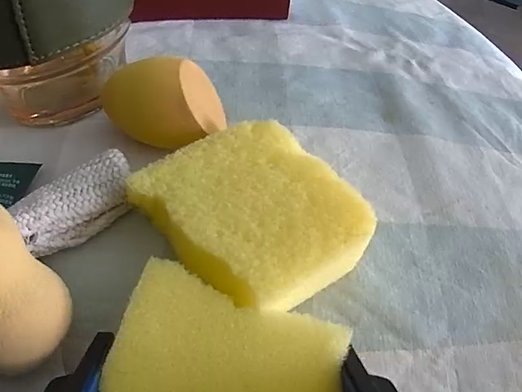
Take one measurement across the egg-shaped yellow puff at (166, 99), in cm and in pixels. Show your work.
Real span ≈ 4.4 cm
Edges: (113, 122), (211, 81)
Span in the image = √((211 − 113)² + (122 − 81)²) = 106 px
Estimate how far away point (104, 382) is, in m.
0.095
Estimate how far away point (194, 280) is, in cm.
11.2
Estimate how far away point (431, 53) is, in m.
0.223
